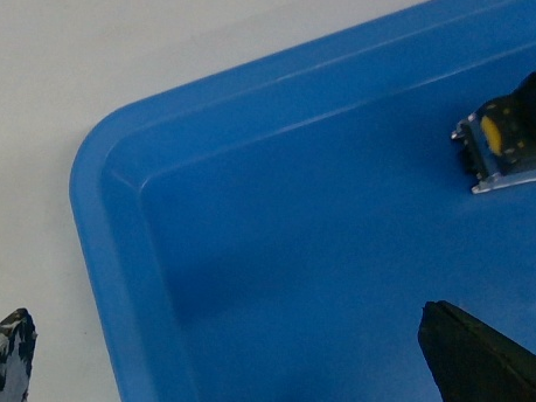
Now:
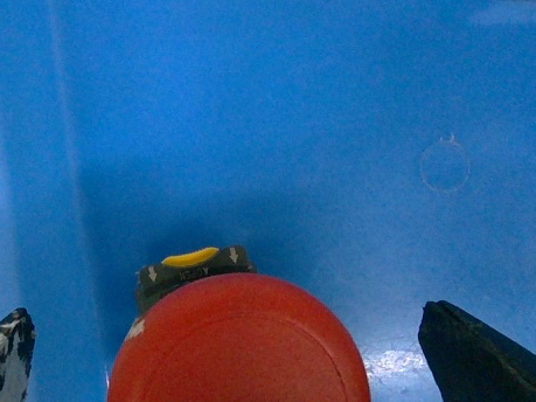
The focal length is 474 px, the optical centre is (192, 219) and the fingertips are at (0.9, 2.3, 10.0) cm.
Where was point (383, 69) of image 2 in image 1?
[397, 262]
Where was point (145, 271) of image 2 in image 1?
out of view
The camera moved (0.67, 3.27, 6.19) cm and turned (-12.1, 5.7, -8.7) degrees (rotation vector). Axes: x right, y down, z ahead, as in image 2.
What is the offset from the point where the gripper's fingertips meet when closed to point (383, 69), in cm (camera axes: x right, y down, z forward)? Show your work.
Same point in image 1: (397, 262)
Lens distortion: small
Without the rotation = (397, 262) rotated by (12.1, -5.7, 8.7) degrees = (342, 188)
Shift in y = 188 - 69 = 119 px
Pixels from centre = 188 - 219 = -31 px
Depth = (focal length · move down - pixels from centre · move ahead) / shift = (474 · 3.27 - (-31) · 6.19) / 119 = (1549.98 - (-191.89)) / 119 = 1741.87 / 119 = 14.6 cm
Right of the camera = (x - centre x) · depth / focal length = (383 - 192) · 14.6 / 474 = 5.9 cm
Down from the camera = (y - centre y) · depth / focal length = (69 - 219) · 14.6 / 474 = -4.6 cm
From the fingertips = (right, down, depth) - fingertips = (5.9, -4.6, 14.6) - (0.9, 2.3, 10.0) = (5.0, -6.9, 4.6) cm
Between the fingers? no
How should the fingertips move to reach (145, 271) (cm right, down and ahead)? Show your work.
Same point in image 1: out of view, so can't triangulate
Depth ≈ 12.3 cm
Right of the camera = (x - centre x) · depth / focal length = (145 - 192) · 12.3 / 474 = -1.2 cm
Down from the camera = (y - centre y) · depth / focal length = (271 - 219) · 12.3 / 474 = 1.3 cm
From the fingertips = (right, down, depth) - fingertips = (-1.2, 1.3, 12.3) - (0.9, 2.3, 10.0) = (-2.1, -1.0, 2.3) cm
Between the fingers? no
